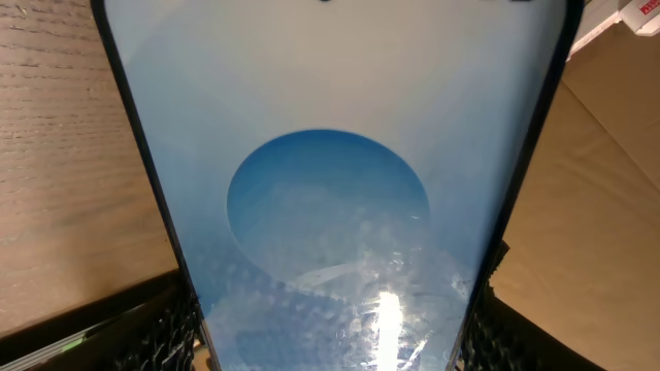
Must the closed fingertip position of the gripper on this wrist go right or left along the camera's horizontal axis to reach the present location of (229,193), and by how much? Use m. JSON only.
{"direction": "left", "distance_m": 0.021}

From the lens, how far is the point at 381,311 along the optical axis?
0.09 m

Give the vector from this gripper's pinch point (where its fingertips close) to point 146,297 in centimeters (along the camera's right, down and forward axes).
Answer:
(-18.8, 7.9, 24.2)

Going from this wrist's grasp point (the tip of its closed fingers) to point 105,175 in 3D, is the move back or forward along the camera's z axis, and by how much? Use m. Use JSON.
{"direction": "forward", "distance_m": 0.057}

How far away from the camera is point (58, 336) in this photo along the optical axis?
28.3 cm

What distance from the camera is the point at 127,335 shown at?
0.210ft

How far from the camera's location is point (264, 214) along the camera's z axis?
0.240 feet

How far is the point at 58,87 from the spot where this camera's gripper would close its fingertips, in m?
0.10

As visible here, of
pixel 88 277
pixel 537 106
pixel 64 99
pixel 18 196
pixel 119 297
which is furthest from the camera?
pixel 119 297

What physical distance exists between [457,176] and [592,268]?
2.906 feet

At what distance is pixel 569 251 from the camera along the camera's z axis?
759 millimetres

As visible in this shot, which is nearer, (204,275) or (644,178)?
(204,275)

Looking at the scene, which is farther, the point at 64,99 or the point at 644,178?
the point at 644,178

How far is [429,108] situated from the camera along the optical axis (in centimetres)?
6.1

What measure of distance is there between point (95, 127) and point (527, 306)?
38.71 inches

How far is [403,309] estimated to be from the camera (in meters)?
0.08

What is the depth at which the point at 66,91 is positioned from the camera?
103 mm

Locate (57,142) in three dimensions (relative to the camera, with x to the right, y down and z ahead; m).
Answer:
(-0.099, -0.016, 0.119)

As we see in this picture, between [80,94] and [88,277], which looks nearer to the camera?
[80,94]

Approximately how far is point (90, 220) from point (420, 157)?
18.7 cm

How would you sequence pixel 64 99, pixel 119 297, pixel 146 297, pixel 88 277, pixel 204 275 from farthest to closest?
pixel 146 297, pixel 119 297, pixel 88 277, pixel 64 99, pixel 204 275

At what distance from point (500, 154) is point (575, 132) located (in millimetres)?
828

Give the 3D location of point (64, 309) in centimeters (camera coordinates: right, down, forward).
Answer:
(-22.4, 10.3, 27.6)

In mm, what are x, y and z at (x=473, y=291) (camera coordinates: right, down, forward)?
(34, 25, 81)

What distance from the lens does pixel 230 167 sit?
0.07 meters

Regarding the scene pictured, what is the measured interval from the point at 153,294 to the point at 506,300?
0.86m

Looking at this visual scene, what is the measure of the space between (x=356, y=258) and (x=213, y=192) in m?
0.04
